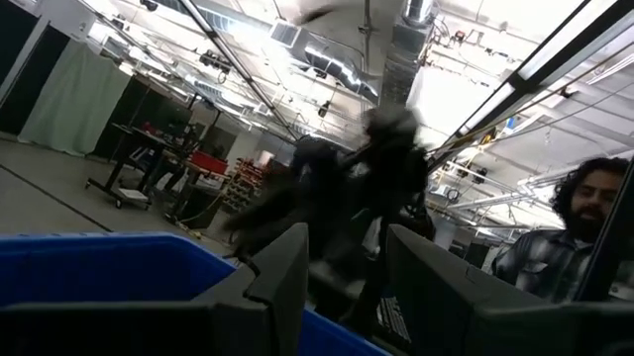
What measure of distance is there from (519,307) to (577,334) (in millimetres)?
17

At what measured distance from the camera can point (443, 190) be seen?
189.21 inches

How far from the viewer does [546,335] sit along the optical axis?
4.1 centimetres

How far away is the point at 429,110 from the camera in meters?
3.296

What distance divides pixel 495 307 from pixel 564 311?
0.057 ft

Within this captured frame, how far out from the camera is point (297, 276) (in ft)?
0.266

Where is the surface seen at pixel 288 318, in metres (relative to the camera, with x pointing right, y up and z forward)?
(-0.007, -0.032, 0.073)

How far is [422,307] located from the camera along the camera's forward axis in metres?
0.078

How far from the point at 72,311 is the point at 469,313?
0.060 m

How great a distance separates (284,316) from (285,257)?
1.4 cm

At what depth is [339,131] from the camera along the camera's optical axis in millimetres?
4516

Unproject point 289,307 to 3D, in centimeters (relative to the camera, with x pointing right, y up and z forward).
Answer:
(-0.7, -3.0, 7.3)

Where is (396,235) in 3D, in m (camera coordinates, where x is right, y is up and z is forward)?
(0.023, -0.018, 0.096)

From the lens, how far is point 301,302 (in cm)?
8.7

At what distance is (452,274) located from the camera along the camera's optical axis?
0.069 metres

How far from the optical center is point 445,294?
67 millimetres
